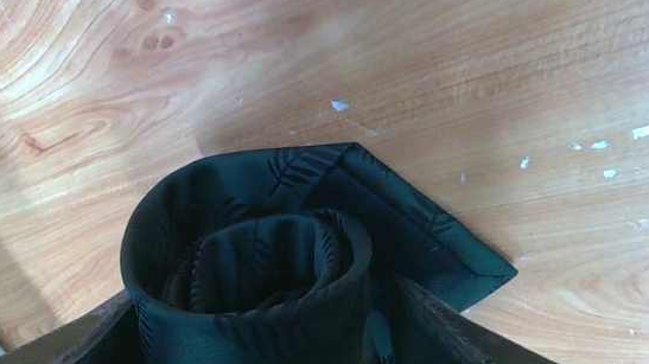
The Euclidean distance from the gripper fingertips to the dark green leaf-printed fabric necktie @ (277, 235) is 1.9 cm.
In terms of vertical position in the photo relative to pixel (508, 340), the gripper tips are further up.
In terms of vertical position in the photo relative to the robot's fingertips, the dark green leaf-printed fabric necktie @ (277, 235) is further up.
